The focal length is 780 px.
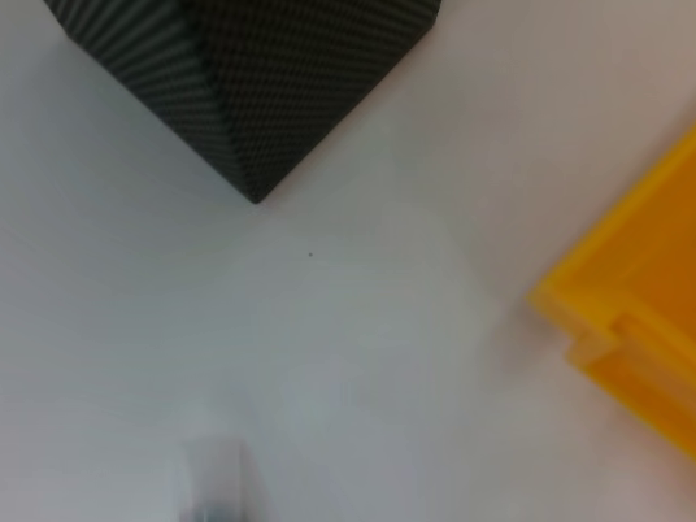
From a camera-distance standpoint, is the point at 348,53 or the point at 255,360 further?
the point at 255,360

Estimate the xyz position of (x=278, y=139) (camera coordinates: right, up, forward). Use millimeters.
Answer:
(-16, 27, 177)

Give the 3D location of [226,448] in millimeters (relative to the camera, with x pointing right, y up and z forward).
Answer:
(-30, -46, 191)

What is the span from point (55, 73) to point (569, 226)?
14.0cm

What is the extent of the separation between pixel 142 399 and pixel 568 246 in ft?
0.375

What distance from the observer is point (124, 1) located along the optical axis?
12.8 cm

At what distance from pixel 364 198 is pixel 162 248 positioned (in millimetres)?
53

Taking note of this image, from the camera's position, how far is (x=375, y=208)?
20.4 cm

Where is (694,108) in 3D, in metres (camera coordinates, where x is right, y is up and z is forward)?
(0.091, 0.040, 0.212)

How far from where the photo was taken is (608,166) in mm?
208

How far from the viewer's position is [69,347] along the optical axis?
195 mm

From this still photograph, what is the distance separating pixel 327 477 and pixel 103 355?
6.3 cm

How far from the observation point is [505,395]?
0.641 feet

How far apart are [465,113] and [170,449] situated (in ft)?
0.376

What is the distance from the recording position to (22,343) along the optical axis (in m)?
0.195

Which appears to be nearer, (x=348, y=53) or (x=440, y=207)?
(x=348, y=53)

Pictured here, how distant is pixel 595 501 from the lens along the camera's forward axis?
191mm

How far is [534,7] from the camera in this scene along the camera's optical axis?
21.6 centimetres

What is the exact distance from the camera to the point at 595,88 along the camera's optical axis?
21.2 centimetres

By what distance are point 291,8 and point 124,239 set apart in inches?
3.60

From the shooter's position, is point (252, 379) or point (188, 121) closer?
point (188, 121)
